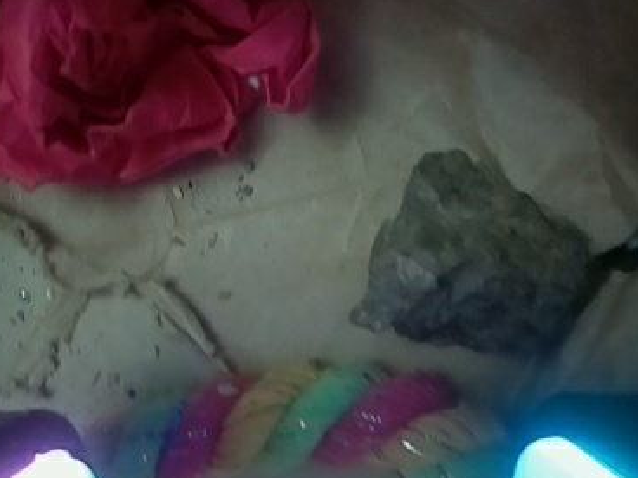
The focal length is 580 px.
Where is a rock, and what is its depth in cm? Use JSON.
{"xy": [477, 271], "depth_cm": 8.6}
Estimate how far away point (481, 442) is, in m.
0.09
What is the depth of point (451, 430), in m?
0.09
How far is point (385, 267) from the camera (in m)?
0.09
